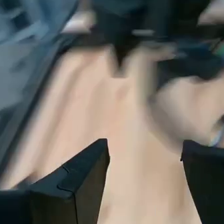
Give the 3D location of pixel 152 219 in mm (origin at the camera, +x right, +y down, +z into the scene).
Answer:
(63, 167, 331)

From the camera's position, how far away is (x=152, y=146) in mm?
405

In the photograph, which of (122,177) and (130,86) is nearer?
(122,177)

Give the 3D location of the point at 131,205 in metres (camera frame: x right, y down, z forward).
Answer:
(0.033, 0.153, 0.352)

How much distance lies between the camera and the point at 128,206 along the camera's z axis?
35.1cm

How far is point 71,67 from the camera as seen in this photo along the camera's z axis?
610 millimetres

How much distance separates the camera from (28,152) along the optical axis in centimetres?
46.8

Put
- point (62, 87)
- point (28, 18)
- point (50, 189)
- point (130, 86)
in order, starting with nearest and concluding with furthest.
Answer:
point (50, 189) < point (130, 86) < point (62, 87) < point (28, 18)

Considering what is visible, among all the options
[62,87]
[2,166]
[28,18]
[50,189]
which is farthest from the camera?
[28,18]

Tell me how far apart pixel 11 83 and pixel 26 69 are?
0.21m

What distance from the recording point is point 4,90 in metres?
2.08

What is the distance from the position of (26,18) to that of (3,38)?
240 millimetres

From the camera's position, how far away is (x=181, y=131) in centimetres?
40.8

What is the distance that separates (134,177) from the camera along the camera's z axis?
1.241 ft

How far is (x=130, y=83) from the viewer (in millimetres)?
519

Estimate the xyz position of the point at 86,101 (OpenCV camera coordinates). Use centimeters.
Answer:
(-6.0, -2.6, 51.8)

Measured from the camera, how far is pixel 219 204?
0.07m

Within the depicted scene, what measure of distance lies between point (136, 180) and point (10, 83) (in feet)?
6.73

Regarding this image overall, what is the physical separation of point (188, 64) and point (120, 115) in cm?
26.9

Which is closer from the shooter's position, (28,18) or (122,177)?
(122,177)

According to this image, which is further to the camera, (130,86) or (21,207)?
(130,86)

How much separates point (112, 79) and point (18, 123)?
24.3 centimetres

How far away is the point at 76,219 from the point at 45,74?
1.918 feet
